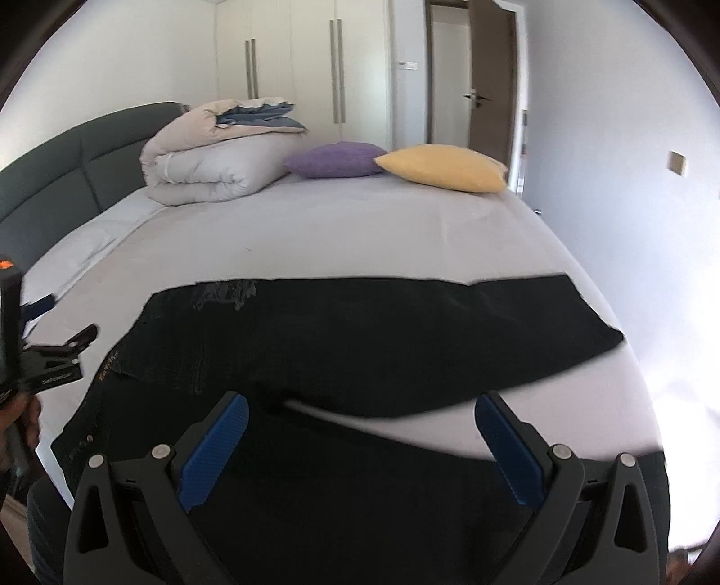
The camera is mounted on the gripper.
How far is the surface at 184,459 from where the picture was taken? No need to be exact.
6 cm
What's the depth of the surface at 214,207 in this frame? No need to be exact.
82 cm
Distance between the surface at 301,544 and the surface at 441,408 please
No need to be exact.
18 cm
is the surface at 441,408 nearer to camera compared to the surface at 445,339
Yep
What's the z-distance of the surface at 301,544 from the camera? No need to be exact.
15 cm
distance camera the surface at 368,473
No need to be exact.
20 cm
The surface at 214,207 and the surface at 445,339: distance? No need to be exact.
88 cm
